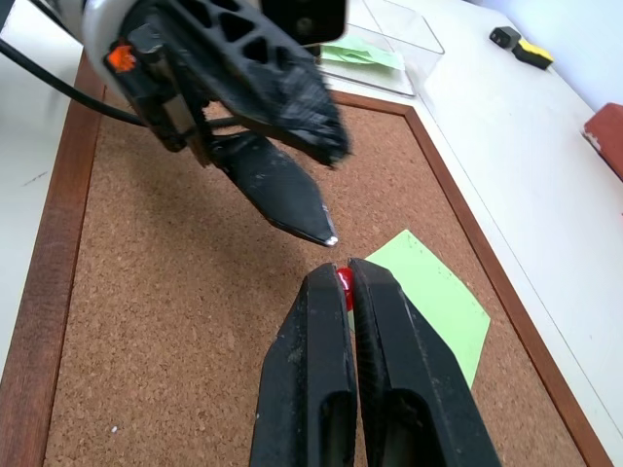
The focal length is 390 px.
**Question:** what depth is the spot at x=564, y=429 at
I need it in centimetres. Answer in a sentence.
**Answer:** The camera is separated from the spot at x=564, y=429 by 21.7 centimeters.

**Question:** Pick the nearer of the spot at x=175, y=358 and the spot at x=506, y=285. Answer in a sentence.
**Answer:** In this photo, of the spot at x=175, y=358 and the spot at x=506, y=285, the one closer to the camera is the spot at x=175, y=358.

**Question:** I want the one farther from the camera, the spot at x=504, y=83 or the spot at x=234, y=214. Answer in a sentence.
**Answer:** Between the spot at x=504, y=83 and the spot at x=234, y=214, the greater distance from the camera belongs to the spot at x=504, y=83.

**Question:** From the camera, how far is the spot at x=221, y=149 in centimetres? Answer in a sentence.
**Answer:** The spot at x=221, y=149 lies at roughly 16.1 centimeters from the camera.

